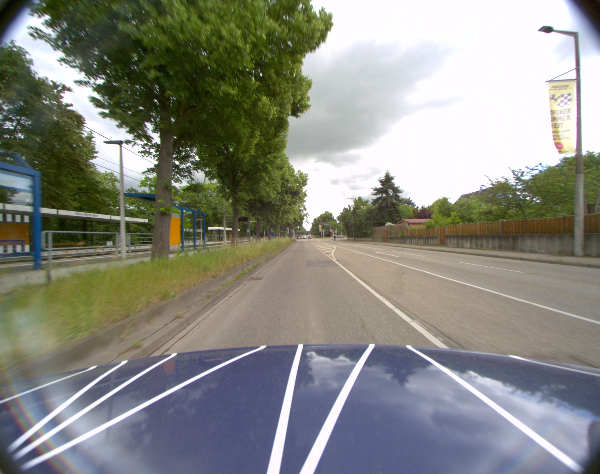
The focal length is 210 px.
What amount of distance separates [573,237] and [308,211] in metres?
53.4

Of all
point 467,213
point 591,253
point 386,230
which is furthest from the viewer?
point 386,230

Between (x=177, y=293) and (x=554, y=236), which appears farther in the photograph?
(x=554, y=236)

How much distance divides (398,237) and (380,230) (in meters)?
7.44

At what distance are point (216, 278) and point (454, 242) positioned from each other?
2096cm

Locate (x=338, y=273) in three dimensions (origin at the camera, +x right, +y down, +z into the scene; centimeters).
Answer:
(159, 146, 893)

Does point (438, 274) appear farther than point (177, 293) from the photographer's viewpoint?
Yes

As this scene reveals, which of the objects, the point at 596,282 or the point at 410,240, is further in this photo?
the point at 410,240

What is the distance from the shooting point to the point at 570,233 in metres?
11.0

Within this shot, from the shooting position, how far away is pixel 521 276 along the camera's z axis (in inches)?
289

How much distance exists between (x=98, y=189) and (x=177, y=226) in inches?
680

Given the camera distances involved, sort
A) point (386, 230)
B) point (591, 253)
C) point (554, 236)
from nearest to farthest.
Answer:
point (591, 253)
point (554, 236)
point (386, 230)

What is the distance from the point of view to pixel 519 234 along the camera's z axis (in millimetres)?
13650

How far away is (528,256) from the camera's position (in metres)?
11.3

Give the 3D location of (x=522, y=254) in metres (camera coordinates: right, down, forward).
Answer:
(13.20, 0.87, 12.56)

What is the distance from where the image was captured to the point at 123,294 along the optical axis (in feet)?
12.0

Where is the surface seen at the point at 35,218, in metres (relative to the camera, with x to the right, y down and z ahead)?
(-6.05, -0.48, 4.79)

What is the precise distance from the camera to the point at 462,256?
13.4 m

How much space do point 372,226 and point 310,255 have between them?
29.0m

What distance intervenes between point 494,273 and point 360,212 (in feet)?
129

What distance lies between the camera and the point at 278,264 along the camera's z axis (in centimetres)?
1269

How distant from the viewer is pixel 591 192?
1482 centimetres

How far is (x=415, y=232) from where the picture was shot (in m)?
26.3
